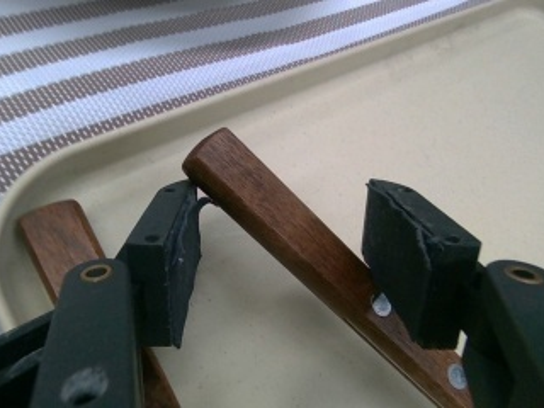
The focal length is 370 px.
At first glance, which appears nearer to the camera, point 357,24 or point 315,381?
point 315,381

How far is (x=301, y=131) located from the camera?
0.490 feet

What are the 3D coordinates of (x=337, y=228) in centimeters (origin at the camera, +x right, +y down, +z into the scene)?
(2.3, 0.9, 13.3)

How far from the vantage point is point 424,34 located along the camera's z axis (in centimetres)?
20.4

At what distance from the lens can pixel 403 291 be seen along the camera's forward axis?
7.8 centimetres

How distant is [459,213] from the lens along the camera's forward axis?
0.513ft

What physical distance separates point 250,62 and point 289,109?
0.030m

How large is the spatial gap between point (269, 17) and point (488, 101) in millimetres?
125

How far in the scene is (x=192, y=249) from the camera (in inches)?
3.32

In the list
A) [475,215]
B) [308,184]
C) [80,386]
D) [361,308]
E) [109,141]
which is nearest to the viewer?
[80,386]

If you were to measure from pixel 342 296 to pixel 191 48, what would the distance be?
0.123 metres

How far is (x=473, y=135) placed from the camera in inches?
7.29

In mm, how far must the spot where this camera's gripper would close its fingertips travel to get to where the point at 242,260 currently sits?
16

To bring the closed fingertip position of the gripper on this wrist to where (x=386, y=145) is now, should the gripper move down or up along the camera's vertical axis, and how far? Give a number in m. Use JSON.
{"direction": "up", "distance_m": 0.032}

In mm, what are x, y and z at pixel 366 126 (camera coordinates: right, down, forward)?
(41, -34, 163)

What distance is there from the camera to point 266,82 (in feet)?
0.461

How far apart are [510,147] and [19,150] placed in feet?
0.698

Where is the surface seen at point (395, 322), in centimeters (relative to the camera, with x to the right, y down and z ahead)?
(2.9, 2.8, 8.9)

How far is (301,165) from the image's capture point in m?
0.141

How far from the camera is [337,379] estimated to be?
0.108 meters

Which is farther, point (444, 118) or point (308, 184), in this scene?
point (444, 118)

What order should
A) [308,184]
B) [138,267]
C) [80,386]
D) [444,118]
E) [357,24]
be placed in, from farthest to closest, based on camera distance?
1. [357,24]
2. [444,118]
3. [308,184]
4. [138,267]
5. [80,386]

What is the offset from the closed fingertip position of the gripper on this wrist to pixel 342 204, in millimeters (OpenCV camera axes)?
(24, -6, 25)

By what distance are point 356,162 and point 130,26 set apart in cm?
11.1

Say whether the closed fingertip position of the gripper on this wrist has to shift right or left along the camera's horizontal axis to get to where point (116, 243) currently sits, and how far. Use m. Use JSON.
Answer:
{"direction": "left", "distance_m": 0.047}

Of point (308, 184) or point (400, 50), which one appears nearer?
point (308, 184)

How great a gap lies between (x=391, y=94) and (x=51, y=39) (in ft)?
0.489
